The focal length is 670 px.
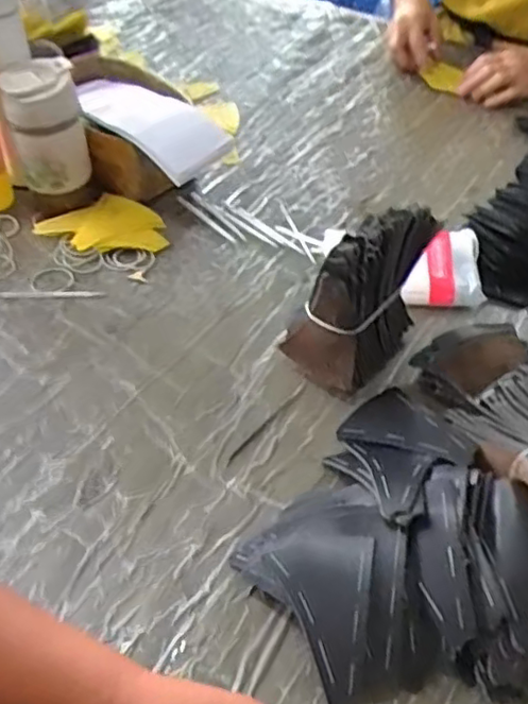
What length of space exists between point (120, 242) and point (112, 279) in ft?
0.180

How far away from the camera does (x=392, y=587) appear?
18.97 inches

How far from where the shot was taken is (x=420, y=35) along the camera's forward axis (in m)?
1.065

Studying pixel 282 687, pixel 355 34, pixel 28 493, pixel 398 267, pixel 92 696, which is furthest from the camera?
pixel 355 34

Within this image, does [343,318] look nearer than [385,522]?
No

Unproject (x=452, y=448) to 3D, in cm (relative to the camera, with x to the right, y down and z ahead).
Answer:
(16.1, 8.4, 57.6)

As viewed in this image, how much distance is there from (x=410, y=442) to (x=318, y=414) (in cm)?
9.1

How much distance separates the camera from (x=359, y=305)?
1.992 ft

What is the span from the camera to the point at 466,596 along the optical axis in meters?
0.471

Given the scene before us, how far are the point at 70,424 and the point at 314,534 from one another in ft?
0.813

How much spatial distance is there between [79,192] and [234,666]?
569 millimetres

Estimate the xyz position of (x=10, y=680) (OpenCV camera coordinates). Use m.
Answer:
(-0.143, 0.185, 0.361)

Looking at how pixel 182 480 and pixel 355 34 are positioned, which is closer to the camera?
pixel 182 480

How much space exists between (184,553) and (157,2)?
1015mm

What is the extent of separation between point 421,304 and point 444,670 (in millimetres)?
385

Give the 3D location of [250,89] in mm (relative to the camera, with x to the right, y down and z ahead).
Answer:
(-22, -395, 1057)

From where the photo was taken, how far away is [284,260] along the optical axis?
795 mm

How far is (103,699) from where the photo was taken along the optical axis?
0.355m

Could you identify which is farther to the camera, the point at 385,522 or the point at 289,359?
the point at 289,359

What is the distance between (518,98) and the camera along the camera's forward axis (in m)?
1.027

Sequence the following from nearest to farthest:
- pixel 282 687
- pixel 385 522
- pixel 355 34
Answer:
pixel 282 687 → pixel 385 522 → pixel 355 34

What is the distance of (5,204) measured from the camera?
82.7 cm

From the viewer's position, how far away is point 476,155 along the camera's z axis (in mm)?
953
